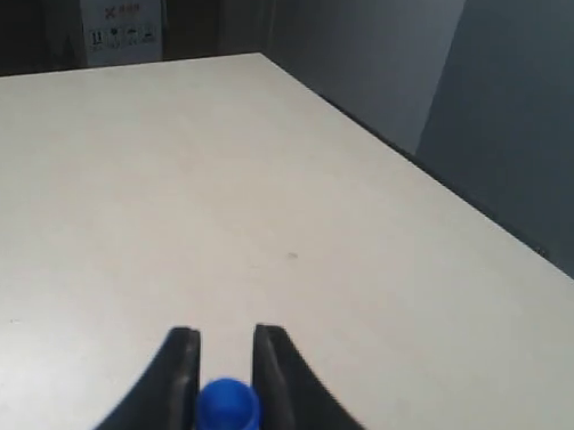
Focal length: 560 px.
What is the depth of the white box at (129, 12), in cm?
143.1
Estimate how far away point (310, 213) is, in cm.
48.8
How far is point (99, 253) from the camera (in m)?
0.421
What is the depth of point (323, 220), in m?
0.480
